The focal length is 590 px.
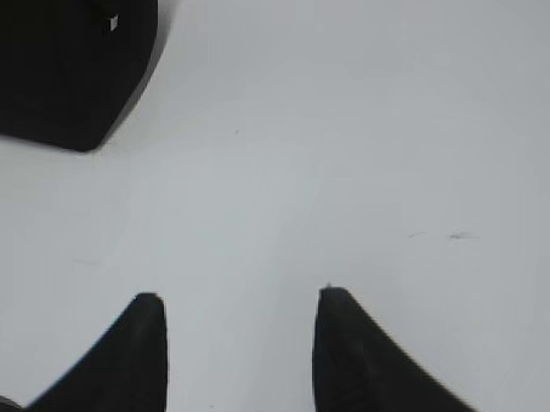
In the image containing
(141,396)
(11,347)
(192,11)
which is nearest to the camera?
(141,396)

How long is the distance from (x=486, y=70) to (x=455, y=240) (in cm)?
17.6

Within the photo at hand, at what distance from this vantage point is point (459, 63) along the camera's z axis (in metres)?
0.511

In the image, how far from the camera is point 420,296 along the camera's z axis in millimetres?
382

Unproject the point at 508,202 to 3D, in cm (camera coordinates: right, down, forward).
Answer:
(16.3, -0.2, 42.8)

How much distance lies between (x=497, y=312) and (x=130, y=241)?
240mm

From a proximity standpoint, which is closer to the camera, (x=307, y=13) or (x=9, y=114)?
(x=9, y=114)

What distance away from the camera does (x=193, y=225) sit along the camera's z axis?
15.99 inches

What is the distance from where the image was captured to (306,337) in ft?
1.190

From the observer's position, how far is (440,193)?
0.431 m

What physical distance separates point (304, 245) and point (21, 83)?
0.223m

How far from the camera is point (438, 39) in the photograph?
1.734 ft

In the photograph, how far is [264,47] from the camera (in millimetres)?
515

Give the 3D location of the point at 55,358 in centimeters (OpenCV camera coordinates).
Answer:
(-13.0, 9.0, 34.8)

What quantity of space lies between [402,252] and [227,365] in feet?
0.455

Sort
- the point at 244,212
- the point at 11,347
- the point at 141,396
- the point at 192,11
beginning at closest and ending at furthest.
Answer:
the point at 141,396
the point at 11,347
the point at 244,212
the point at 192,11

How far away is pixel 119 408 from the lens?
76 millimetres

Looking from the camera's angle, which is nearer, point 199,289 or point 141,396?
point 141,396

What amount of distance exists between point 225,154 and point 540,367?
0.821ft

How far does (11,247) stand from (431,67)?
1.173 ft

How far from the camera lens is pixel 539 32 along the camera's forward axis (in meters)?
0.537

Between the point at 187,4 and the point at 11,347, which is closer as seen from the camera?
the point at 11,347

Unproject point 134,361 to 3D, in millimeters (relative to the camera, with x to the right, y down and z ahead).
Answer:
(-21, 23, 88)
